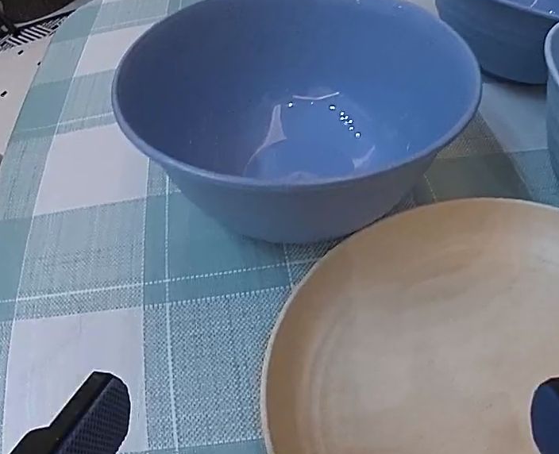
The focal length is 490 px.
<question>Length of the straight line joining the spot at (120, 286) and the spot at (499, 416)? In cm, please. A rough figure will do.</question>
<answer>24</answer>
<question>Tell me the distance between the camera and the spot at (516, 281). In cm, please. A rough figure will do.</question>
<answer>28</answer>
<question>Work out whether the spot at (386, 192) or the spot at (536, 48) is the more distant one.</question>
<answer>spot at (536, 48)</answer>
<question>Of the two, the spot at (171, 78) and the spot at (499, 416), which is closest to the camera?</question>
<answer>spot at (499, 416)</answer>
